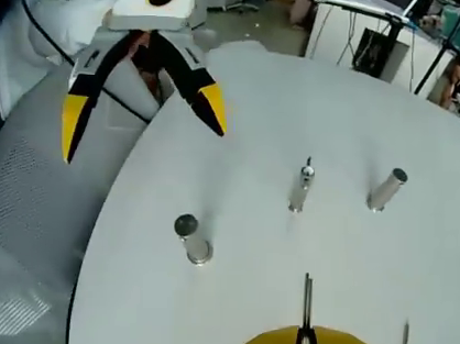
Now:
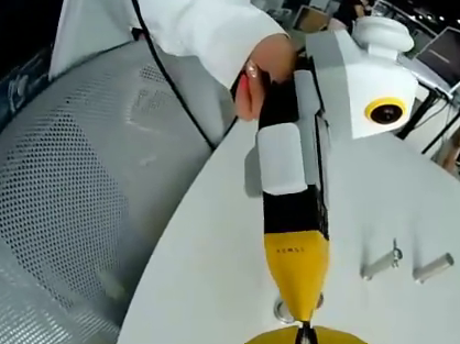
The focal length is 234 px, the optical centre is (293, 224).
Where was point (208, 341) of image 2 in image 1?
[134, 287]
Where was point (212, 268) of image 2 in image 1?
[139, 223]
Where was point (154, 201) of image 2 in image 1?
[102, 182]
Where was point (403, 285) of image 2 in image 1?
[352, 214]
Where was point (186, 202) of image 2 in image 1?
[122, 174]
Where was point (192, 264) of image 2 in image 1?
[123, 223]
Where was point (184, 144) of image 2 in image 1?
[118, 128]
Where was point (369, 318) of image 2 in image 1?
[302, 253]
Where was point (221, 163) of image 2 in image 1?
[153, 134]
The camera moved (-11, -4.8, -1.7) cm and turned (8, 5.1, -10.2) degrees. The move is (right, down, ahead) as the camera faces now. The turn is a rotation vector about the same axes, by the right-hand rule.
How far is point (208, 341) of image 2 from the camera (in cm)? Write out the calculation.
In image 1: (134, 287)
Lens distortion: too large to triangulate
Depth by eye ≈ 18.2 cm
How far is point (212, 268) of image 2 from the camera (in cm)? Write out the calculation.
In image 1: (139, 223)
Lens distortion: too large to triangulate
Depth by eye ≈ 21.9 cm
